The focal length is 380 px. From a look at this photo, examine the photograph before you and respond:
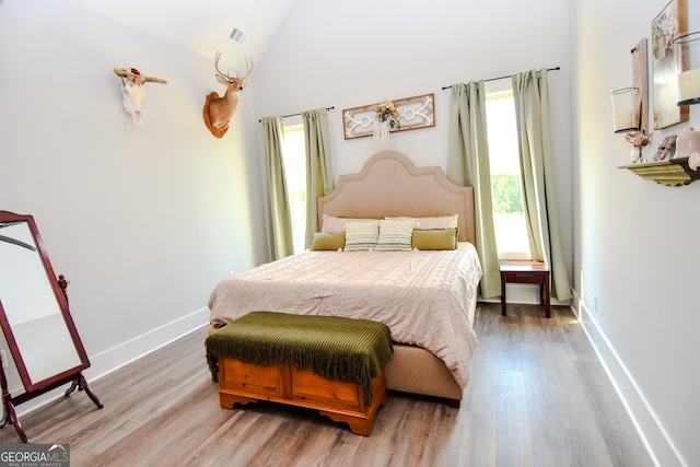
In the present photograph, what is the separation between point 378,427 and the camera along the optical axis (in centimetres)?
205

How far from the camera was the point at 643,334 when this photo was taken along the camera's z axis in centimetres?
187

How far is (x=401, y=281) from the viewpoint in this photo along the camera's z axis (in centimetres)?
245

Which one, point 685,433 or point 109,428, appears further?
point 109,428

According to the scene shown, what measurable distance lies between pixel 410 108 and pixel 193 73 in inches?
93.0

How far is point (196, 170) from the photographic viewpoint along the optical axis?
13.1ft

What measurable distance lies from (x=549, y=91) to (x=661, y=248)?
2592 mm

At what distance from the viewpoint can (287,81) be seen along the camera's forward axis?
4.77 meters

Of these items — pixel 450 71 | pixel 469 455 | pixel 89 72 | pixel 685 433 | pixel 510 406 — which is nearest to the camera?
pixel 685 433

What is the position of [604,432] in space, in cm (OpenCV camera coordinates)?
(127, 99, 188)

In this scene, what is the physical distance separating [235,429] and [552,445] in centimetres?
165

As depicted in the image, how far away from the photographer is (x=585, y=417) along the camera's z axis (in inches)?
79.0

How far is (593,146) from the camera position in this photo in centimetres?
281

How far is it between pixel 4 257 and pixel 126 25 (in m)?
2.19

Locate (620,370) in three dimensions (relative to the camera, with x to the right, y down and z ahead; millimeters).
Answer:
(1582, 799, 2203)

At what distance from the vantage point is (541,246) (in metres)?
3.76

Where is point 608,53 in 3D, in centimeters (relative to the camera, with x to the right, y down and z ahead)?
(161, -112, 235)

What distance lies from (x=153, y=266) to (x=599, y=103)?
3.83 m

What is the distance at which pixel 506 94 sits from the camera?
152 inches

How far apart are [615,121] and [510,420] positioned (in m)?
1.68

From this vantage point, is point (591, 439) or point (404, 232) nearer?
point (591, 439)

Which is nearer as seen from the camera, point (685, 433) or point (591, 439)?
point (685, 433)

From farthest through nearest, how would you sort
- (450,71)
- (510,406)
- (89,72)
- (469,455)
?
(450,71) → (89,72) → (510,406) → (469,455)
